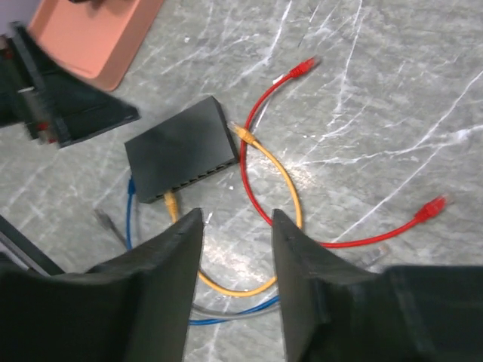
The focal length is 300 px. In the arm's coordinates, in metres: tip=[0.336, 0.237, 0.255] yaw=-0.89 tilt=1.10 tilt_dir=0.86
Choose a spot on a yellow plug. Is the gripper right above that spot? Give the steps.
Yellow plug: at (170, 200)
Going straight down, the gripper lands at: (309, 229)
Offset right in the picture ≈ -0.191 m
Offset up in the picture ≈ 0.040 m
Picture right, in the arm's axes = (cos(yaw), sin(yaw)) = (cos(-0.89), sin(-0.89)) = (0.629, -0.777)
Picture up, in the arm's axes = (-sin(yaw), cos(yaw)) = (0.777, 0.629)
Move = offset right * picture right + offset up * picture up = -0.191 * (0.629, -0.777) + 0.040 * (0.777, 0.629) = (-0.089, 0.174) m
New position = tip + move = (0.336, 0.237) + (-0.089, 0.174) = (0.247, 0.411) m
Length of the move = sqrt((-0.089)^2 + 0.174^2) = 0.195 m
Lined up (within 0.02 m)? 0.195 >= 0.02, so no
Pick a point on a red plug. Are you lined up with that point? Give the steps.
Red plug: at (436, 205)
Going straight down, the gripper lands at: (309, 229)
Offset right in the picture ≈ 0.140 m
Offset up in the picture ≈ 0.024 m
Picture right, in the arm's axes = (cos(yaw), sin(yaw)) = (cos(-0.89), sin(-0.89)) = (0.629, -0.777)
Picture up, in the arm's axes = (-sin(yaw), cos(yaw)) = (0.777, 0.629)
Move = offset right * picture right + offset up * picture up = 0.140 * (0.629, -0.777) + 0.024 * (0.777, 0.629) = (0.107, -0.094) m
New position = tip + move = (0.336, 0.237) + (0.107, -0.094) = (0.443, 0.143) m
Length of the move = sqrt(0.107^2 + (-0.094)^2) = 0.142 m
Lined up (within 0.02 m)? 0.142 >= 0.02, so no
